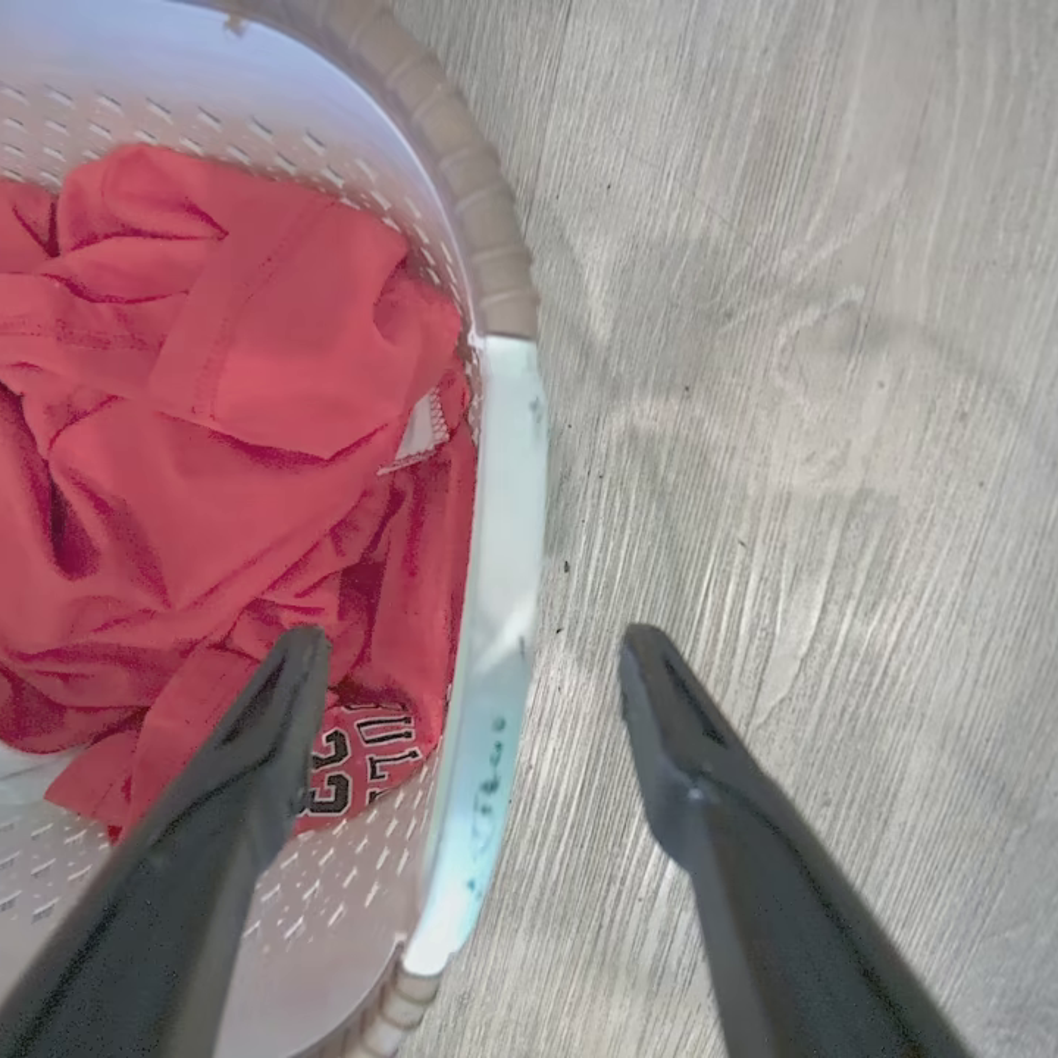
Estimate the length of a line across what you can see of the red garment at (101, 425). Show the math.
Physical span ≈ 21.3 cm
Endpoints: (58, 803), (134, 148)
Apparent span = √((134 - 58)² + (803 - 148)²) = 659 px
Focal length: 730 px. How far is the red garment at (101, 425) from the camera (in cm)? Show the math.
Depth = focal length × physical span / apparent span = 730 × 21.3 / 659 = 23.6 cm
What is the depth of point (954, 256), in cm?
26.5
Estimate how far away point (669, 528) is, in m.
0.287
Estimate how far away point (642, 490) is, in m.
0.287
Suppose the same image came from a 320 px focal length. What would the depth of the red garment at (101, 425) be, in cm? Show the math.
Depth = focal length × physical span / apparent span = 320 × 21.3 / 659 = 10.3 cm
